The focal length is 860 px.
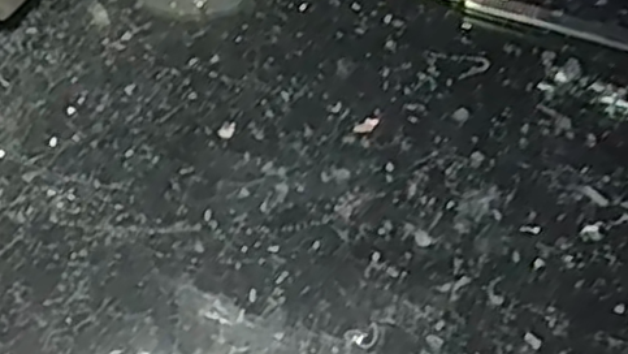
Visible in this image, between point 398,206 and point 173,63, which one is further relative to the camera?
point 173,63

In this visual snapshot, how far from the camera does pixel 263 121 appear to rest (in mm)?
348

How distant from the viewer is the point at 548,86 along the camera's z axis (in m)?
0.360

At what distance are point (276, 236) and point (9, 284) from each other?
9.7 centimetres

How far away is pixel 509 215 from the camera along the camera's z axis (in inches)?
12.73

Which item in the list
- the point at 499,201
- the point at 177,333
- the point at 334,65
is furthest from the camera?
the point at 334,65

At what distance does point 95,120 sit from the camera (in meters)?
0.350

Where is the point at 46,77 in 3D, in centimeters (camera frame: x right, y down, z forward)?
(-11.4, -4.2, 36.4)

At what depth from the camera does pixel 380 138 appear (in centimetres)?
34.4

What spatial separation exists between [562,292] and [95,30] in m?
0.223

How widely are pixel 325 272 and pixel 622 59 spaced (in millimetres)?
160

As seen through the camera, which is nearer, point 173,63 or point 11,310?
point 11,310

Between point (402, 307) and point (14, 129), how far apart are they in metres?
0.173

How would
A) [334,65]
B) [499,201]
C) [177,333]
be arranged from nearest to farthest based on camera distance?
[177,333], [499,201], [334,65]

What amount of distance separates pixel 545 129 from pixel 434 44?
6.0cm

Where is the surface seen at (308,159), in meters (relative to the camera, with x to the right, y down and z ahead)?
(-0.002, -0.007, 0.339)

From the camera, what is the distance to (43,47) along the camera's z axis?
0.374 m

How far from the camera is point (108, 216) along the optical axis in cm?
32.2

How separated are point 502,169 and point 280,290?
0.099 m

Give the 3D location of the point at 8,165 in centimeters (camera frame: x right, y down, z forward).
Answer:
(-12.0, -0.4, 33.6)

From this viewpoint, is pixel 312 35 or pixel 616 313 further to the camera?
pixel 312 35

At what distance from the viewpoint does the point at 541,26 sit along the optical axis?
374 millimetres

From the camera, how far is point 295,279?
0.307m
